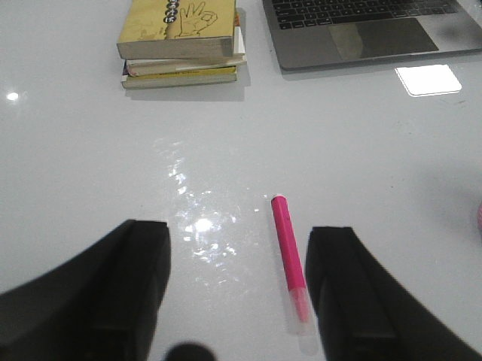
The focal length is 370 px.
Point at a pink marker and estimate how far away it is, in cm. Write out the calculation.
Location: (295, 280)
Edges: (276, 196), (307, 333)
Apparent span = √((307 − 276)² + (333 − 196)²) = 140 px
True span ≈ 12.4 cm
Distance from the camera = focal length × true span / apparent span = 370 × 12.4 / 140 = 32.8 cm
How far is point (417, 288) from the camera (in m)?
0.32
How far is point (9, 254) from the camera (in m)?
0.35
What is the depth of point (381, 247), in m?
0.35
